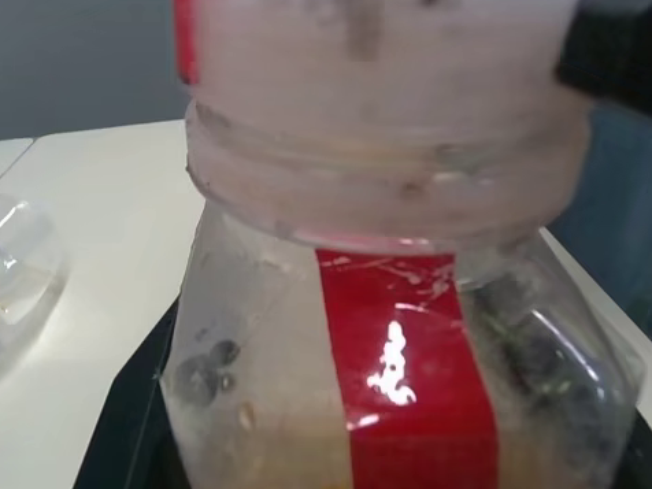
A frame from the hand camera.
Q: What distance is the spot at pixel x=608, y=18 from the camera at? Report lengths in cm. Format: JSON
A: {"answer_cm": 5.0}
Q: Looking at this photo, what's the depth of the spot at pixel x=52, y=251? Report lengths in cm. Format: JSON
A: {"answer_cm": 32.9}
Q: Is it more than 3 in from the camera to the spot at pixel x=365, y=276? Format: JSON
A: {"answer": false}
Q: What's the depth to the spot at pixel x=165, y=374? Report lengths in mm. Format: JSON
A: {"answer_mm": 63}
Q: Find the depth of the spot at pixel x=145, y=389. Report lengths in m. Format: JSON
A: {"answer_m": 0.064}
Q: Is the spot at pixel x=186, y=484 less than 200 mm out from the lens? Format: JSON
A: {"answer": true}
